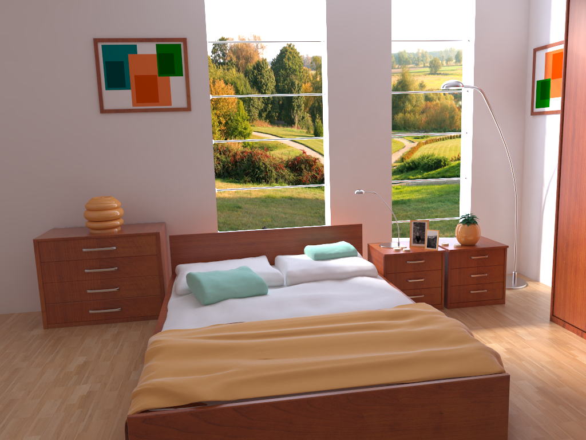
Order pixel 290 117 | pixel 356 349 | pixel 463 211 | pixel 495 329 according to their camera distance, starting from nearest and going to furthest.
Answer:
pixel 356 349 → pixel 495 329 → pixel 463 211 → pixel 290 117

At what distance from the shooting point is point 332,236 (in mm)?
3811

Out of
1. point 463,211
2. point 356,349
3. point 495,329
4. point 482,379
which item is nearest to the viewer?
point 482,379

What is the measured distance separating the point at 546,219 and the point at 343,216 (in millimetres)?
1590

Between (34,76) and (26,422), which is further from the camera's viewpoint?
(34,76)

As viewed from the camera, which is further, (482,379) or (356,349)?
(356,349)

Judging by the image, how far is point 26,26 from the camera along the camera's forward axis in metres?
3.50

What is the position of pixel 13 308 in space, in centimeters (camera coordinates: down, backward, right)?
(66, -378, -208)

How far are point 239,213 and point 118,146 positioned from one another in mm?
2439

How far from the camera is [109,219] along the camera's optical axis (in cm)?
348

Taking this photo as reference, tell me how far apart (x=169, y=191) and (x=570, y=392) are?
2847 millimetres

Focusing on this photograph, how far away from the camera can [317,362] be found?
2032 mm

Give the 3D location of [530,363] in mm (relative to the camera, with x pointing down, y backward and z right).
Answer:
(761, -2694, 1259)

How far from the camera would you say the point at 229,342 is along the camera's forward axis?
88.4 inches

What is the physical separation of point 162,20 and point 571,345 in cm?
339

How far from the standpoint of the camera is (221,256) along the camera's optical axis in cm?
370

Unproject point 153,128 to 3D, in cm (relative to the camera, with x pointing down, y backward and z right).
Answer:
(-68, -373, -103)

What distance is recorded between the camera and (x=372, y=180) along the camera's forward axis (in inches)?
160

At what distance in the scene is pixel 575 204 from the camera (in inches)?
118

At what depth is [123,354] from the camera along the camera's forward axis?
2986 mm

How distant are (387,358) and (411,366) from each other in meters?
0.10

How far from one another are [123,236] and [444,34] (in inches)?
169

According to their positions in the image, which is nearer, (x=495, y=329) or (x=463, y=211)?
(x=495, y=329)
